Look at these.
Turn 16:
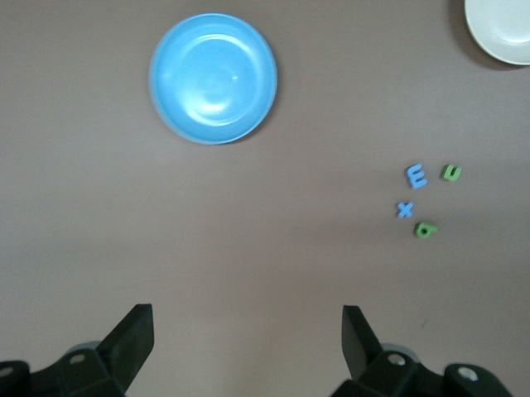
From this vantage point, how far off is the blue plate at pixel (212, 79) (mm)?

525

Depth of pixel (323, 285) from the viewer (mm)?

578

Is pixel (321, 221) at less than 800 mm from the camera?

Yes

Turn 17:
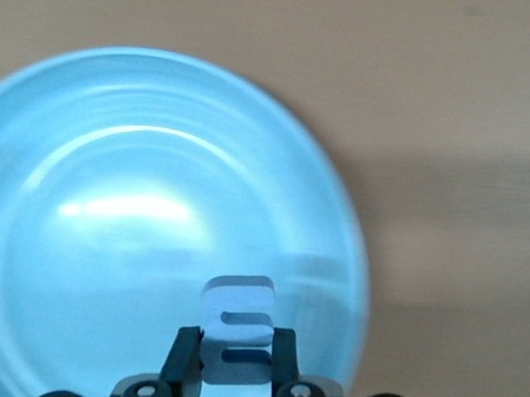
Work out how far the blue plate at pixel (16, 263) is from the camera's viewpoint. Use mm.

221

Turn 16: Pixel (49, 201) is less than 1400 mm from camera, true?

Yes

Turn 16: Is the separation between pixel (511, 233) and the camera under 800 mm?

Yes

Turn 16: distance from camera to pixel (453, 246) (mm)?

557

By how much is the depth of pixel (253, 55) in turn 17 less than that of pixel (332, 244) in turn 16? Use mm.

350

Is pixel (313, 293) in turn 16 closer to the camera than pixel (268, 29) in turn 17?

No

